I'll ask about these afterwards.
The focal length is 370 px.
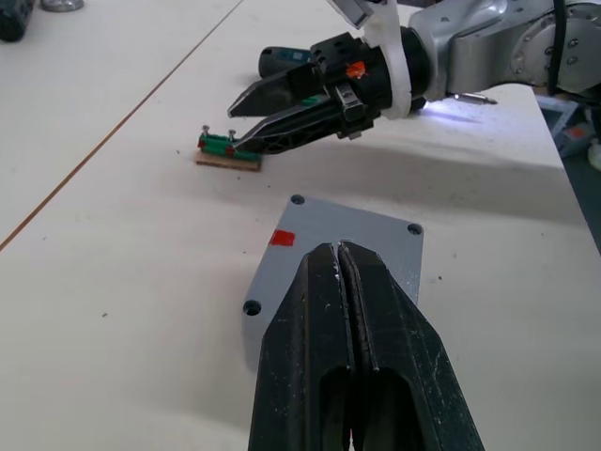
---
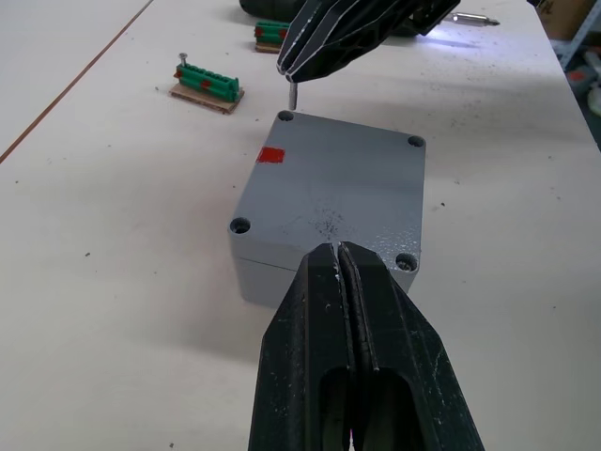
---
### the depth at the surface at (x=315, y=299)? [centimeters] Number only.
6.9

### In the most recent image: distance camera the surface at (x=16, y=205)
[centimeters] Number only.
21.1

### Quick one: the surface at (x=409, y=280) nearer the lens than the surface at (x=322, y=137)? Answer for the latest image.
Yes.

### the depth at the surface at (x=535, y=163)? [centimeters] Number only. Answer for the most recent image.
25.1

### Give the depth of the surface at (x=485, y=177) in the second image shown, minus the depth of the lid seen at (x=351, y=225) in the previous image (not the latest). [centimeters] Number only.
6.0

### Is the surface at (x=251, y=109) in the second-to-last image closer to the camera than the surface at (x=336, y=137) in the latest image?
No.

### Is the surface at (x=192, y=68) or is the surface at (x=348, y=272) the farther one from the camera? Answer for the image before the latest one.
surface at (x=192, y=68)

